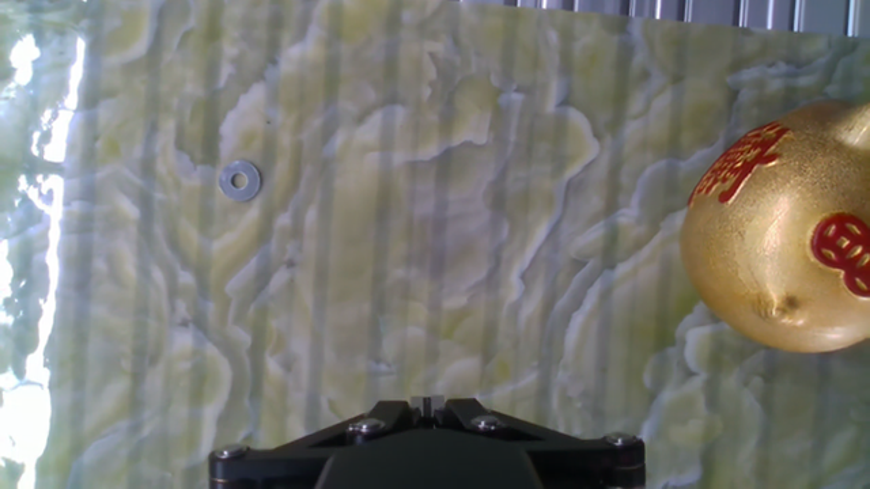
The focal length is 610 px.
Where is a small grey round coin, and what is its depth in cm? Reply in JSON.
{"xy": [239, 175], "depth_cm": 41.9}
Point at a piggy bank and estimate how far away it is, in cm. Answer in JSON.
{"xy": [775, 238], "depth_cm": 32.3}
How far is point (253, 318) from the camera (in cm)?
42.2
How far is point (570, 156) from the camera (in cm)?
42.5
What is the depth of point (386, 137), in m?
0.421
